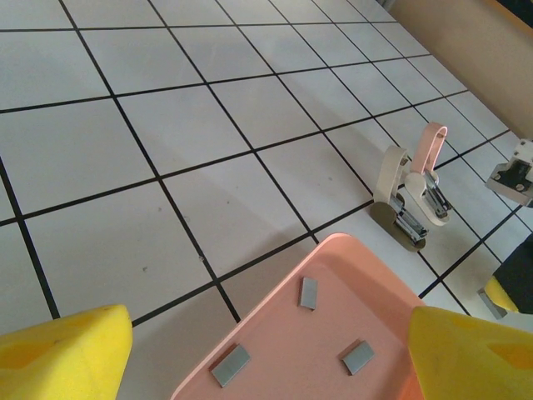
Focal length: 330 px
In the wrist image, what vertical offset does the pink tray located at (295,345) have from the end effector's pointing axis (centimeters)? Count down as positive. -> +12.6
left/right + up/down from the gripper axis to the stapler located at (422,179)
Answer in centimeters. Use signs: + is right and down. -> [+17.1, +6.6]
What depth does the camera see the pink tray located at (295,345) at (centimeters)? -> 23.7
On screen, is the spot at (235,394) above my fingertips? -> no
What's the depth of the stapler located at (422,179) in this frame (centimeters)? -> 36.1
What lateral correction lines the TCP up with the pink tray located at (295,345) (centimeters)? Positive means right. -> +2.0
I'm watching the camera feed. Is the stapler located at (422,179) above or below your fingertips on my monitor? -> above
